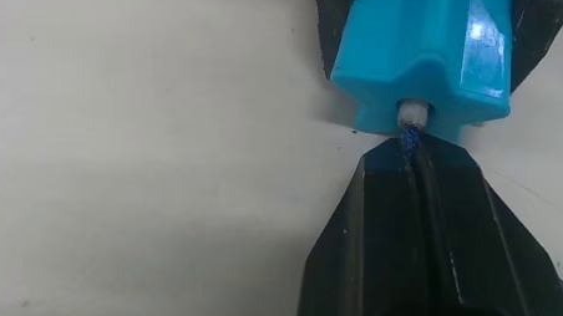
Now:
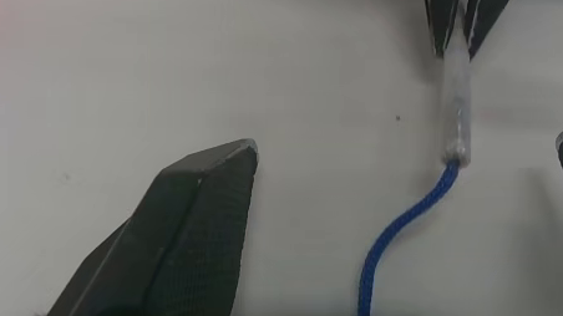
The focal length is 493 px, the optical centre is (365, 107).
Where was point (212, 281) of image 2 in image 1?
on the gripper
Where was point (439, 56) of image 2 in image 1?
moved
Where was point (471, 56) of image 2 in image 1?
moved
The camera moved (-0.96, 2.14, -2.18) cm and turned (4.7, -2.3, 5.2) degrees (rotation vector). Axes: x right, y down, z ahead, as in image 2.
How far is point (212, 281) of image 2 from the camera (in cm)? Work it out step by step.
Same point in image 1: it moves with the camera, so can't triangulate
Depth ≈ 7.3 cm
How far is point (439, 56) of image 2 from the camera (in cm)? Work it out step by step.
Same point in image 1: it moved, so can't triangulate
Depth ≈ 12.2 cm
